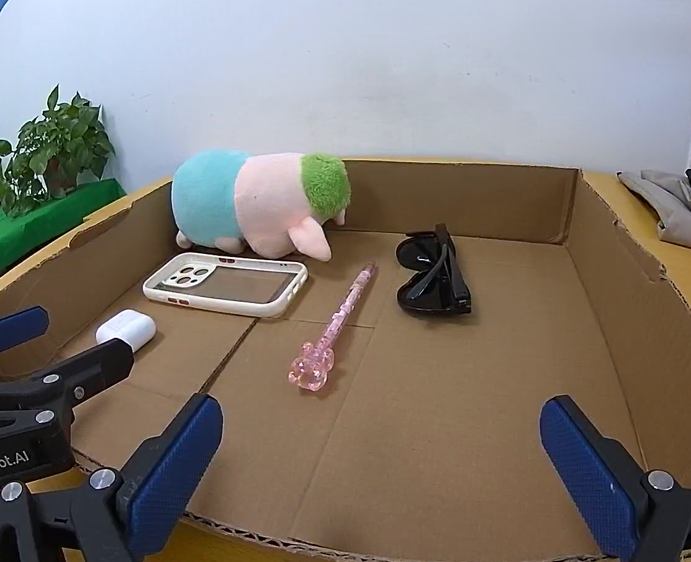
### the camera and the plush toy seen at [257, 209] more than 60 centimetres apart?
No.

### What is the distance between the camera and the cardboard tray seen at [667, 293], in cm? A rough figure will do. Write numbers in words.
Fourteen centimetres.

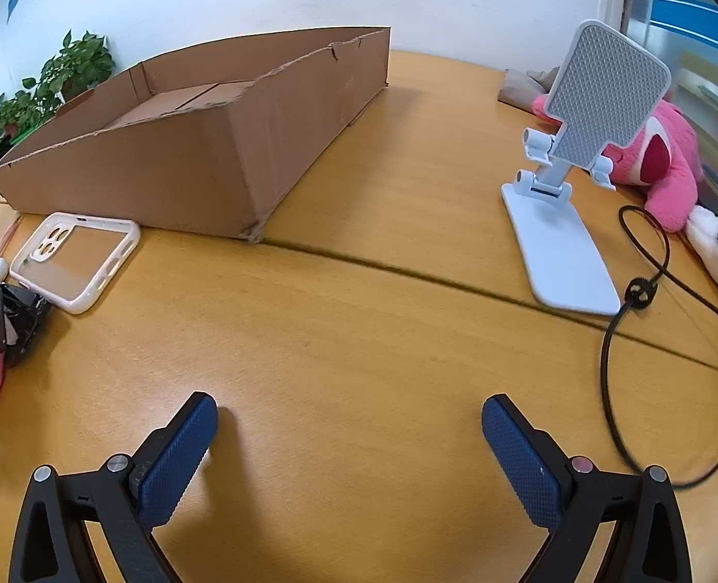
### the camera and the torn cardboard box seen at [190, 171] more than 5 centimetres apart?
Yes.

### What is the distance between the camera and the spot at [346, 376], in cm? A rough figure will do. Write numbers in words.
Twelve centimetres.

